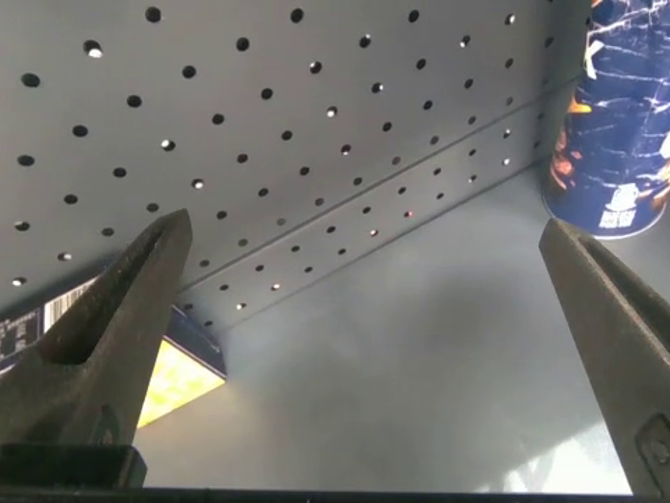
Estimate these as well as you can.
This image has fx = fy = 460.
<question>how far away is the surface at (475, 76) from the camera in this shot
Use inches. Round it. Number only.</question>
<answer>10</answer>
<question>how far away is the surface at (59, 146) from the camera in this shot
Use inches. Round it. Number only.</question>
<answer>7</answer>
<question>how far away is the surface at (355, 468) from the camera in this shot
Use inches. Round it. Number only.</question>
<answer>9</answer>
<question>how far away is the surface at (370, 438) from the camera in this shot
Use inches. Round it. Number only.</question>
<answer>10</answer>
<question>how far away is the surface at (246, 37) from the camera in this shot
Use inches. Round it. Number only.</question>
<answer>7</answer>
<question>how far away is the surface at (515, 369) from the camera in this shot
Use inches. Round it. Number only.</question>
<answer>10</answer>
